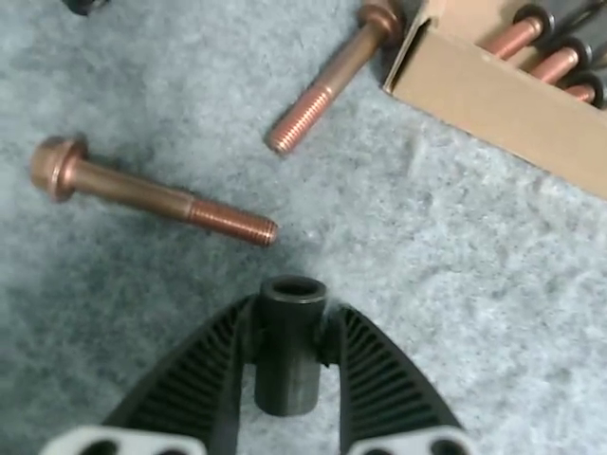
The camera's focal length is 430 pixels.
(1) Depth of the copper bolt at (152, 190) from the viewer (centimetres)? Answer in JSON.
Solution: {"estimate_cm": 13.5}
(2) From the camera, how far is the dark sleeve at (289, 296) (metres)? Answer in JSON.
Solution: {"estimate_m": 0.112}
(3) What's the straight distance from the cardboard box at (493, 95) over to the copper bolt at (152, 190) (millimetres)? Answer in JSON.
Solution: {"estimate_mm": 116}
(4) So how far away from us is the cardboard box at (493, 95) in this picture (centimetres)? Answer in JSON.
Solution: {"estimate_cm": 14.4}
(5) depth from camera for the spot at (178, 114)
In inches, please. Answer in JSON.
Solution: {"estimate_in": 5.9}
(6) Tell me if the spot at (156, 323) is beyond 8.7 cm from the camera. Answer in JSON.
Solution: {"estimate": true}
